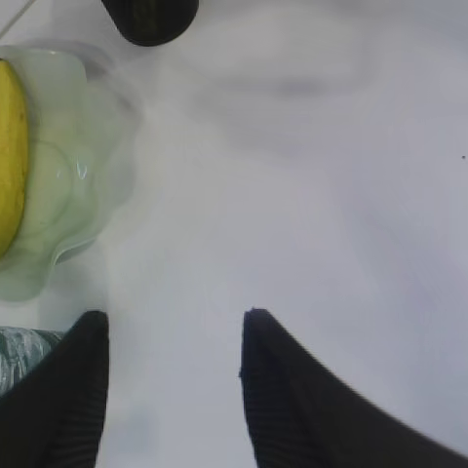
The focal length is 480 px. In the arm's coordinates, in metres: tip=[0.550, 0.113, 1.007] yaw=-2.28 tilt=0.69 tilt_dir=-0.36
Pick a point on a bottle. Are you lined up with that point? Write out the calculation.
Bottle: at (146, 21)
Going straight down, the gripper lands at: (257, 350)
Offset right in the image ≈ -0.079 m
Offset up in the image ≈ 0.266 m
Image right, in the arm's axes = (cos(yaw), sin(yaw)) = (cos(-2.28), sin(-2.28)) = (-0.651, -0.759)
Image up, in the arm's axes = (-sin(yaw), cos(yaw)) = (0.759, -0.651)
Move = offset right * image right + offset up * image up = -0.079 * (-0.651, -0.759) + 0.266 * (0.759, -0.651) = (0.253, -0.113) m
New position = tip + move = (0.550, 0.113) + (0.253, -0.113) = (0.803, 0.000) m
Length of the move = sqrt(0.253^2 + (-0.113)^2) = 0.277 m
Lined up (within 0.02 m)? 0.277 >= 0.02, so no
